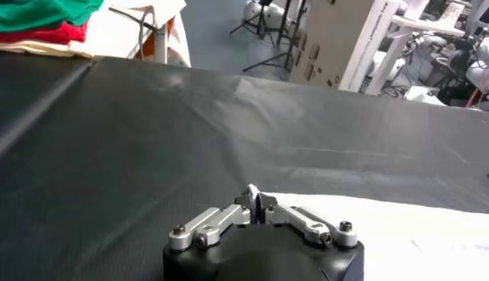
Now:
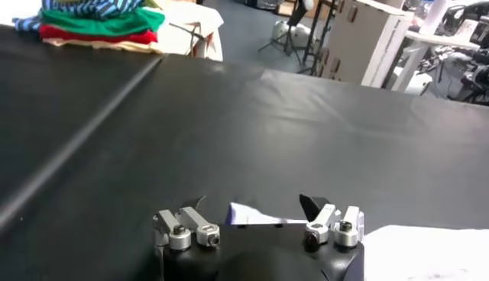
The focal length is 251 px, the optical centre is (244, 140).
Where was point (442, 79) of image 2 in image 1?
[413, 60]
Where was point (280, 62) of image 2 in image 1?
[253, 46]
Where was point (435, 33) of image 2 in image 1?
[420, 17]
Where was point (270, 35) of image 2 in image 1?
[241, 16]
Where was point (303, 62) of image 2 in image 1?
[277, 44]
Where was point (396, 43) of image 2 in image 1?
[382, 29]
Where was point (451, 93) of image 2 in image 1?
[422, 76]
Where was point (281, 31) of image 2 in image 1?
[253, 12]
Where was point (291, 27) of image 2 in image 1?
[264, 7]
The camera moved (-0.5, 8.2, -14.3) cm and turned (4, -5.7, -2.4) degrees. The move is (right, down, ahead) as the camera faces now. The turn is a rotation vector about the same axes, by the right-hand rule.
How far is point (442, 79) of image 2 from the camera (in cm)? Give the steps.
In image 1: (413, 60)
Lens distortion: small
Corrected for the turn = (413, 60) rotated by (-4, 5.7, 2.4) degrees = (451, 82)
Shift in x = 451 - 442 = 9 px, too small to triangulate
Depth: about 334.2 cm
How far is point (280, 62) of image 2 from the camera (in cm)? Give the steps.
In image 1: (253, 46)
Lens distortion: small
Corrected for the turn = (253, 46) rotated by (-4, 5.7, 2.4) degrees = (281, 66)
Shift in y = 66 - 62 = 4 px, too small to triangulate
Depth: about 297.4 cm
